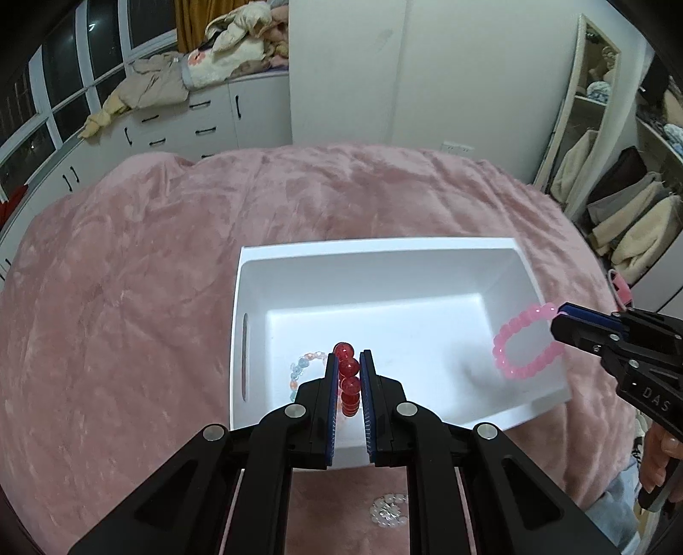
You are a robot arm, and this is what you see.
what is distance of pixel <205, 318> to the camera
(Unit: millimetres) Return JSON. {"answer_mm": 274}
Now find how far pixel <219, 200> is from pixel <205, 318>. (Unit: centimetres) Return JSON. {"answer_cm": 20.4}
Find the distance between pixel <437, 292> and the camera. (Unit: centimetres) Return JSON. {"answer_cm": 30.1}
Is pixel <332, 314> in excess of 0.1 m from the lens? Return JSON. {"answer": true}
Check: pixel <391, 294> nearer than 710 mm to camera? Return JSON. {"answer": true}
